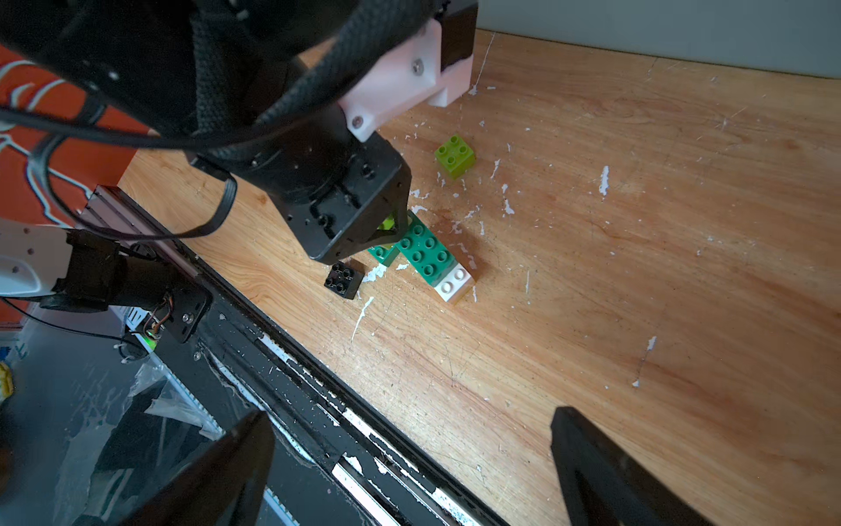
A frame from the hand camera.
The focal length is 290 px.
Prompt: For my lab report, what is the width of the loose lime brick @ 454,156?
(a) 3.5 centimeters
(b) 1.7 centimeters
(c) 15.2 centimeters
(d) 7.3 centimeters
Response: (a) 3.5 centimeters

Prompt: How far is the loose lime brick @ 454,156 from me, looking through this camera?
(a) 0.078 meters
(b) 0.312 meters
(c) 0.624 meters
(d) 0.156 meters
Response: (b) 0.312 meters

